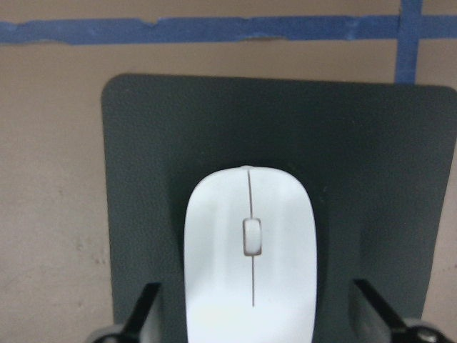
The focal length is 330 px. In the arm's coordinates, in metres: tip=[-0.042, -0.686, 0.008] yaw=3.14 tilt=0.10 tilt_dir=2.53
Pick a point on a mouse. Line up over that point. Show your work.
Mouse: at (250, 246)
Going straight down, the gripper lands at: (254, 291)
Error right in the image ≈ -0.004 m
Error up in the image ≈ 0.029 m
Image right, in the arm's axes = (cos(yaw), sin(yaw)) = (cos(3.14), sin(3.14)) = (-1.000, 0.002)
Image up, in the arm's axes = (-sin(yaw), cos(yaw)) = (-0.002, -1.000)
Move = error right · image right + error up · image up = -0.004 · (-1.000, 0.002) + 0.029 · (-0.002, -1.000) = (0.004, -0.029) m
Goal = tip + move = (-0.042, -0.686) + (0.004, -0.029) = (-0.038, -0.715) m
Distance to move = √(0.004² + (-0.029)²) = 0.029 m
Lined up before the move (within 0.02 m)? 0.029 ≥ 0.02, so no
